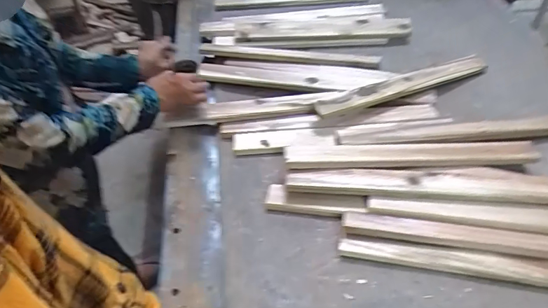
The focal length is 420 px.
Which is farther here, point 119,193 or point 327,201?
point 119,193

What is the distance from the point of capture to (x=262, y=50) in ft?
3.36

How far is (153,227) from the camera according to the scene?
67.62 inches

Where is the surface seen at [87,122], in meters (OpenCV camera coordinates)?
(-0.291, -0.049, 0.656)

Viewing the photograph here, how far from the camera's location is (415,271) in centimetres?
61.7

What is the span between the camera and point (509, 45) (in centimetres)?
99.5

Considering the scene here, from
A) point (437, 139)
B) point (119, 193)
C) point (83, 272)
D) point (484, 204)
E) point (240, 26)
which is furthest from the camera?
point (119, 193)

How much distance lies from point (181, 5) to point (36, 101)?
0.80m

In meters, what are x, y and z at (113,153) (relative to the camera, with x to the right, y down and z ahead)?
(-0.694, -0.001, 1.816)

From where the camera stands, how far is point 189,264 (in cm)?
66.0

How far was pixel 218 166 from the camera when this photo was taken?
801 mm

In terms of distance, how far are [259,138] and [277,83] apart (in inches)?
6.35

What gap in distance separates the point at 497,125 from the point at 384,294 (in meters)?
0.43

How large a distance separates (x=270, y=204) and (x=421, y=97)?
43.2cm

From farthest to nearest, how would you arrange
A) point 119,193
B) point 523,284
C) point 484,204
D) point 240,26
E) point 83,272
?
point 119,193, point 240,26, point 484,204, point 523,284, point 83,272

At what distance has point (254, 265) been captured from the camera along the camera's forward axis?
0.65 meters

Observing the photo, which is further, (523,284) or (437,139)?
(437,139)

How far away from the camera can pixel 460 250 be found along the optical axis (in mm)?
625

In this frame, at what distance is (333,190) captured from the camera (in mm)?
699

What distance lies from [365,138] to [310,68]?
0.29 meters

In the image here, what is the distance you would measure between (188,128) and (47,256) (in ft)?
2.01

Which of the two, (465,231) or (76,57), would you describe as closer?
(465,231)

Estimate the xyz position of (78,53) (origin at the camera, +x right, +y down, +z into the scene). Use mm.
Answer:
(-391, -201, 845)
